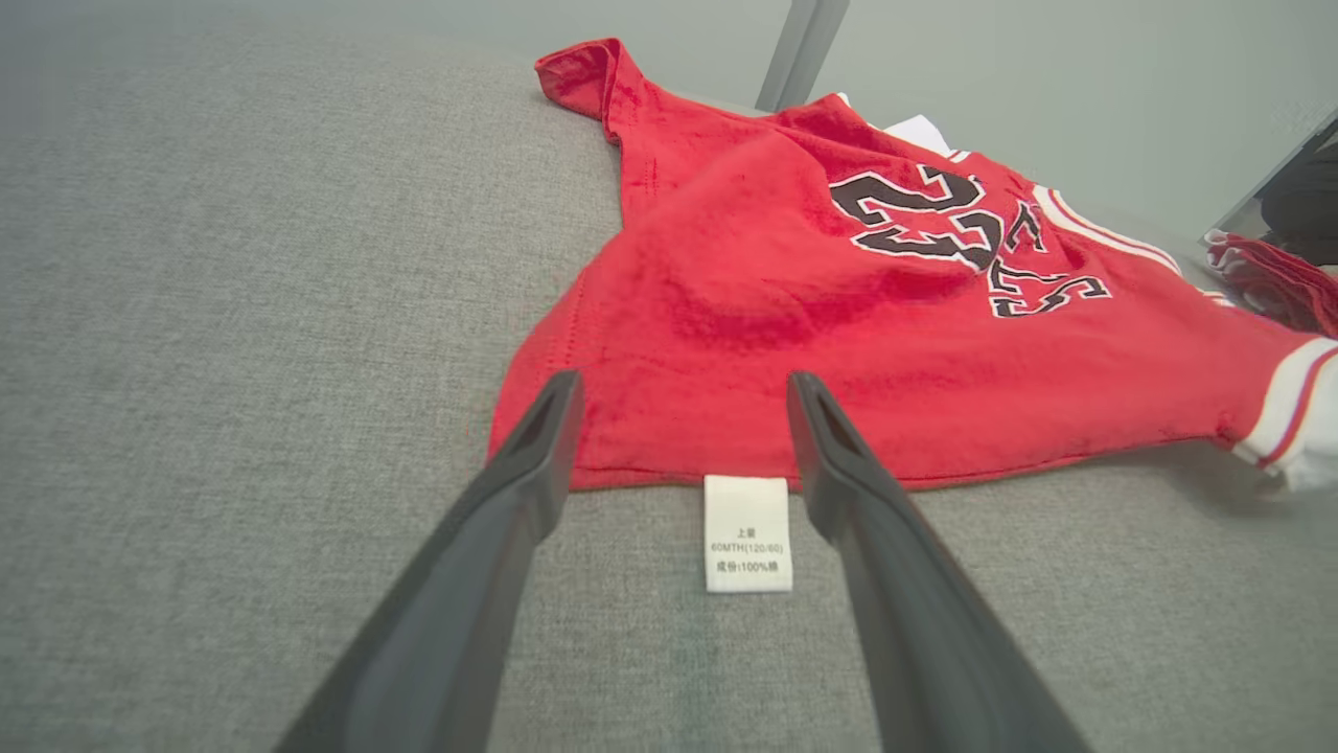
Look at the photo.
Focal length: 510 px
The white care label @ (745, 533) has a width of 0.026m.
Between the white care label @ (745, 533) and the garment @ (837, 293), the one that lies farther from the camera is the garment.
